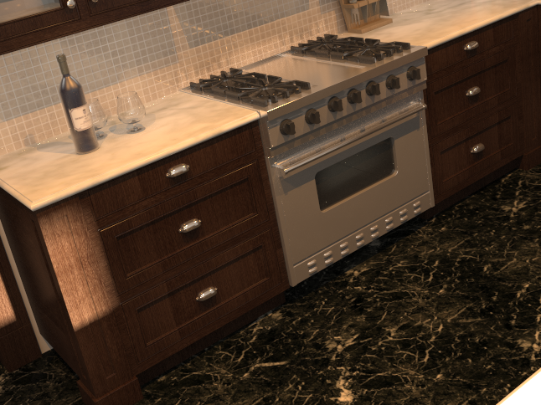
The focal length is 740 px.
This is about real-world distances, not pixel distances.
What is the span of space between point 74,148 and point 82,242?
461mm

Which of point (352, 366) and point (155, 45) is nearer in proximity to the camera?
point (352, 366)

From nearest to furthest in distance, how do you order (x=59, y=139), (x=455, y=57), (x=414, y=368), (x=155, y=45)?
(x=414, y=368) → (x=59, y=139) → (x=155, y=45) → (x=455, y=57)

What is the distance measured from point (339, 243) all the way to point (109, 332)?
3.63 feet

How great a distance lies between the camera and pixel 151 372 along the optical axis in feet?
9.71

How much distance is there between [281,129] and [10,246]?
3.98 ft

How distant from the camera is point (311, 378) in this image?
2805 mm

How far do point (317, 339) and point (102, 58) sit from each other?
1466 millimetres

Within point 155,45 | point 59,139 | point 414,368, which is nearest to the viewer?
point 414,368

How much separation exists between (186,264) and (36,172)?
2.15 ft

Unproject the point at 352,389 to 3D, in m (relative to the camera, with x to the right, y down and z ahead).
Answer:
(0.30, 0.67, 2.71)

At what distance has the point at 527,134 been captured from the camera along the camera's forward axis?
3.98 meters

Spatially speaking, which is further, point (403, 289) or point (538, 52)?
point (538, 52)

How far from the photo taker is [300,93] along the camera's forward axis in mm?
2957

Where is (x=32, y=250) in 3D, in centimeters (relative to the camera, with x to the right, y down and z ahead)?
(-88, 18, 274)

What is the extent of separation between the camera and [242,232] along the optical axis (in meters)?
2.99

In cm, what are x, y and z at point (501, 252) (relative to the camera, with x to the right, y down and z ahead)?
(104, 22, 335)

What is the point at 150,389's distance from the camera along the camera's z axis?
2.92 metres

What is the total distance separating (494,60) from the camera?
3.68 metres

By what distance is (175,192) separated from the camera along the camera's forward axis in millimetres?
2752

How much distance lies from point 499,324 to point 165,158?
1.43 metres

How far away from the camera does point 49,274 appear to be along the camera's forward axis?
2.63 meters

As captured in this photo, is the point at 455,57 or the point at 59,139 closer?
the point at 59,139
